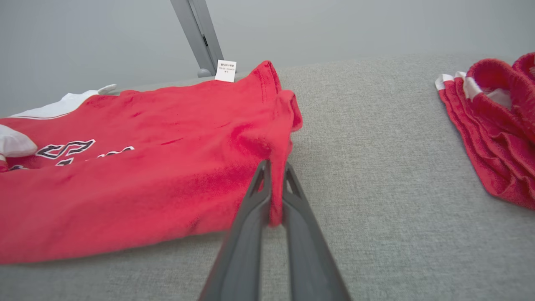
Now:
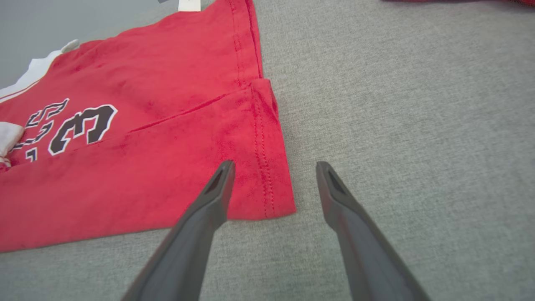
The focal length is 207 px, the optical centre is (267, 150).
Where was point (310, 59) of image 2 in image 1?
[405, 285]
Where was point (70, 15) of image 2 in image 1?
[101, 52]
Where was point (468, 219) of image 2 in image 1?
out of view
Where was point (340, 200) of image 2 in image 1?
on the gripper
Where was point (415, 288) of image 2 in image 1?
on the gripper
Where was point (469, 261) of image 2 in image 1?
out of view
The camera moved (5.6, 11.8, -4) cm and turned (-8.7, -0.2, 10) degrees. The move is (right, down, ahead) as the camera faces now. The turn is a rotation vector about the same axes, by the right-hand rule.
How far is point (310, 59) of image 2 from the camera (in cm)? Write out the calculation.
In image 1: (405, 285)
Lens distortion: small
Without the rotation = (405, 285) rotated by (8.7, 0.2, -10) degrees = (413, 221)
Shift in y = 221 − 59 = 162 px
Pixels from centre = 221 − 150 = 71 px
Depth = (focal length × move down − pixels from centre × move ahead) / shift = (207 × 11.8 − 71 × (-4)) / 162 = (2442.6 − (-284)) / 162 = 2726.6 / 162 = 16.8 cm
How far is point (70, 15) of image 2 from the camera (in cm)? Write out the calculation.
In image 1: (101, 52)
Lens distortion: too large to triangulate
Estimated depth ≈ 55.2 cm
